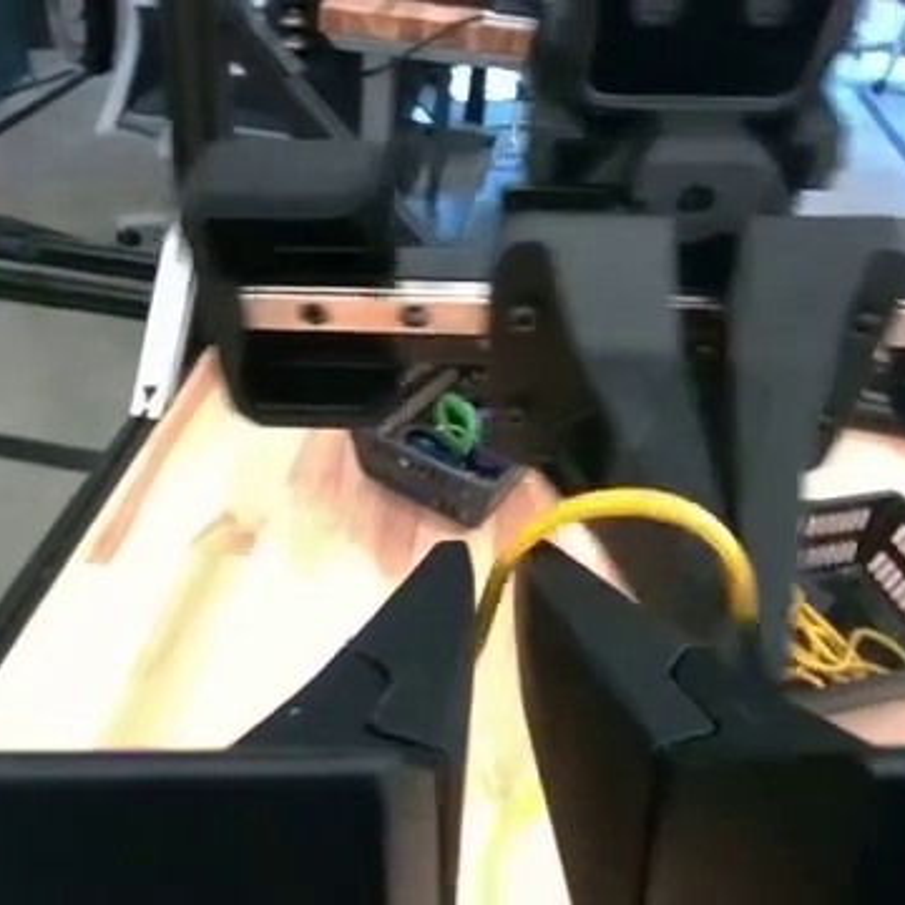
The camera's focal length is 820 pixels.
- TCP lateral offset to the black basket at column 896, row 581 (cm; use signs: + is right): +25.4
- the black basket at column 896, row 581 approach depth from the jaw tips (cm): 31.2
